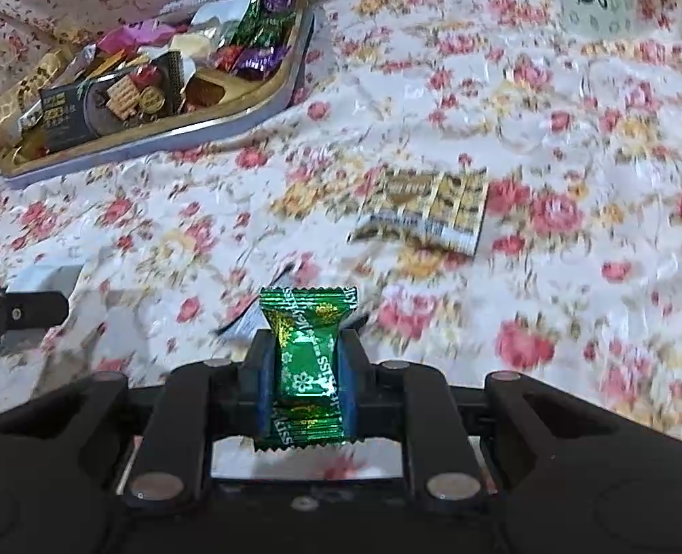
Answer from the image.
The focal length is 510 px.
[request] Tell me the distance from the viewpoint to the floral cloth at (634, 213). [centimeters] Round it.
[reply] Maybe 22 centimeters.
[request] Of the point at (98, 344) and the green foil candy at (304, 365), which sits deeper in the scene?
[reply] The point at (98, 344), I'd say.
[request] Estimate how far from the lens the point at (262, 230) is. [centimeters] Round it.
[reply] About 29 centimeters.
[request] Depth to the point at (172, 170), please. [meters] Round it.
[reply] Close to 0.34 meters.
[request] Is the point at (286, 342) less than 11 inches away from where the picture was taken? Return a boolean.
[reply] True
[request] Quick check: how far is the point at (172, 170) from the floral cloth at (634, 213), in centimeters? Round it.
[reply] Roughly 30 centimeters.
